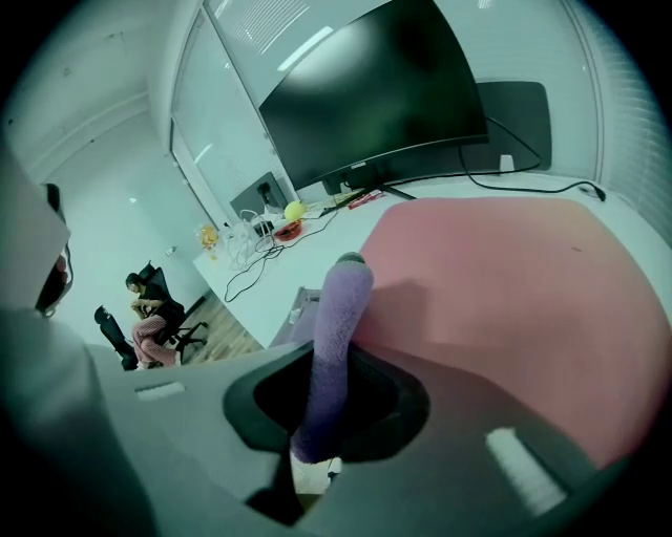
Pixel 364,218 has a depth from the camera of 39.1 centimeters.
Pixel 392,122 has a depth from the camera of 28.9 centimeters.
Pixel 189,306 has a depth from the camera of 222.0 centimeters.
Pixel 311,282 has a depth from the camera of 27.6 centimeters.
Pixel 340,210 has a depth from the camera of 51.2 centimeters.
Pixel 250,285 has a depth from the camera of 35.6 centimeters.
